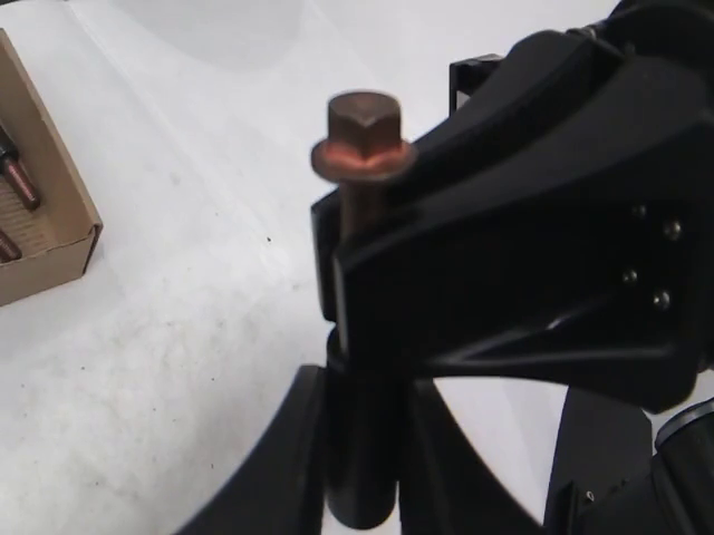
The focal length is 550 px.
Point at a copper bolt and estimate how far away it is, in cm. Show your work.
Position in the image: (364, 135)
Edge pixels: (321, 175), (405, 141)
Apparent size = √((405 - 321)² + (175 - 141)²) = 91 px
Physical size ≈ 1.5 cm
Depth = focal length · physical size / apparent size = 550 · 1.5 / 91 = 9.1 cm
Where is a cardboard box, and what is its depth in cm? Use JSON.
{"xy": [35, 223], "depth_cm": 31.2}
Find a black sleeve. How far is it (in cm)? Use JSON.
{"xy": [359, 478], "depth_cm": 10.7}
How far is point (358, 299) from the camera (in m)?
0.086
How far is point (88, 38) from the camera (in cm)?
44.1
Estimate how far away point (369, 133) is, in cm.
8.6
